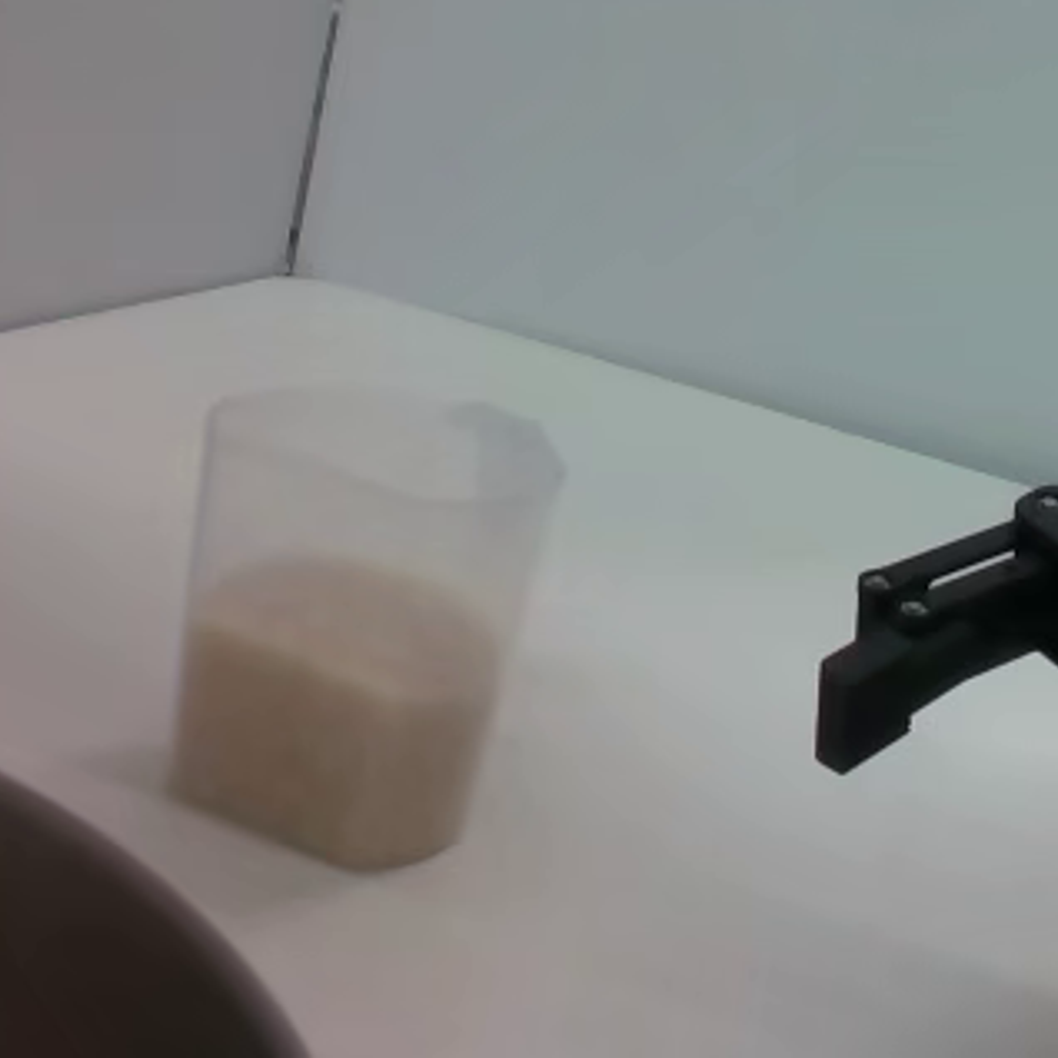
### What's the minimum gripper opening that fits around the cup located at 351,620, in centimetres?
Best guess: 6.2 centimetres.

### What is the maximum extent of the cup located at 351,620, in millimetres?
It measures roughly 92 millimetres.

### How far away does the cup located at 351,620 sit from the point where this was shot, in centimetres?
Its depth is about 37.4 centimetres.

